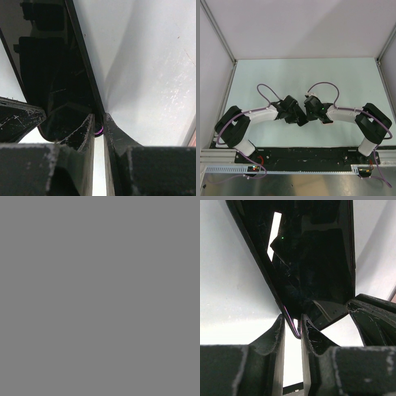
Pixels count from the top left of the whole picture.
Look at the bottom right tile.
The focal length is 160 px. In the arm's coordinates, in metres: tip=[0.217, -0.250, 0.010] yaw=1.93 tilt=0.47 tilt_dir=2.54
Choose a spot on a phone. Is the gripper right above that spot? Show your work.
Phone: pixel (318, 261)
Going straight down, the gripper lands at: (292, 315)
Gap right in the image: about 0.026 m
Gap up in the image: about 0.049 m
Image right, in the arm's axes = (cos(yaw), sin(yaw)) = (cos(1.93), sin(1.93)) = (-0.352, 0.936)
Image up, in the arm's axes = (-sin(yaw), cos(yaw)) = (-0.936, -0.352)
Move = gap right * image right + gap up * image up = 0.026 * (-0.352, 0.936) + 0.049 * (-0.936, -0.352) = (-0.055, 0.007) m
New position = tip + move = (0.217, -0.250) + (-0.055, 0.007) = (0.162, -0.243) m
Distance to move = sqrt((-0.055)^2 + 0.007^2) = 0.055 m
Lined up (within 0.02 m)? 0.055 >= 0.02, so no
